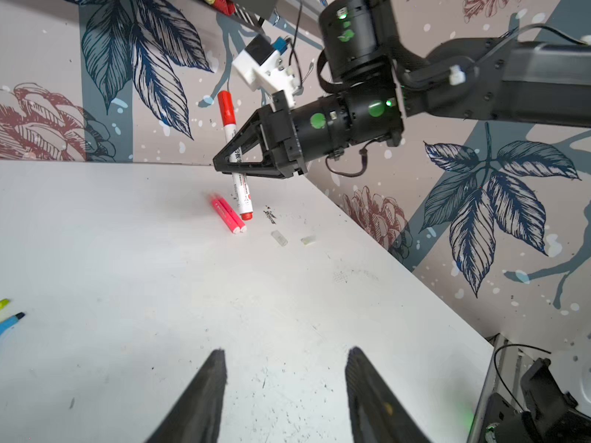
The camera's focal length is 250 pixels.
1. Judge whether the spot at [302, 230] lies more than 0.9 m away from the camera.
no
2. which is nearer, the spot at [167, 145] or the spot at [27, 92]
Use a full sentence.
Out of the spot at [167, 145] and the spot at [27, 92], closest to the camera is the spot at [27, 92].
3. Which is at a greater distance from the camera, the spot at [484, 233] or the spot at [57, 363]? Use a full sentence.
In terms of distance to the camera, between the spot at [484, 233] and the spot at [57, 363] the larger belongs to the spot at [484, 233].
